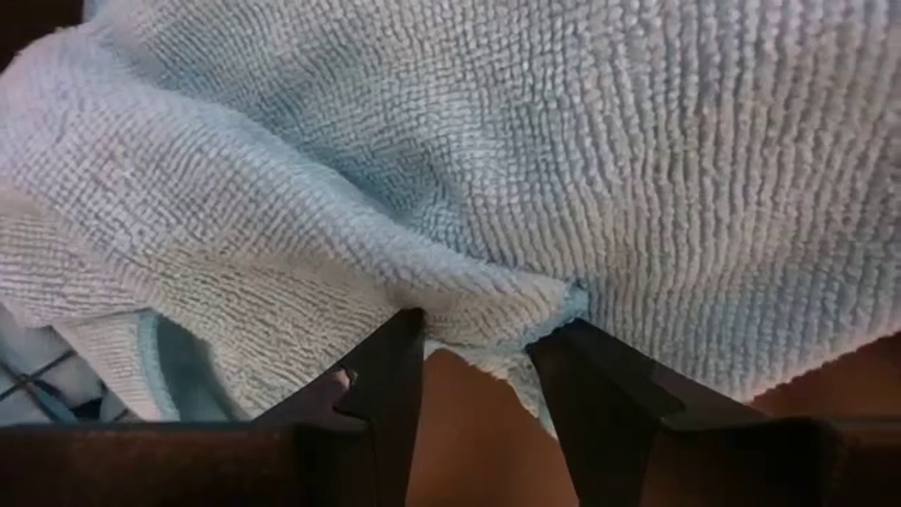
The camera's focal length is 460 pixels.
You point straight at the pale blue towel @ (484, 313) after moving zero centimetres to the left and one centimetre up.
